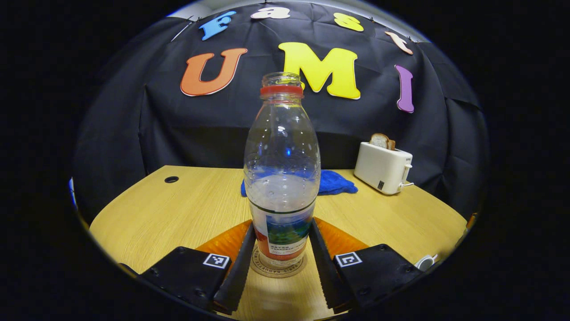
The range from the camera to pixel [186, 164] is 520 millimetres.
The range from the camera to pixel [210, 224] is 224 millimetres.
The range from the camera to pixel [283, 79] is 83 millimetres.
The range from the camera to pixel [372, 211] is 297 millimetres.
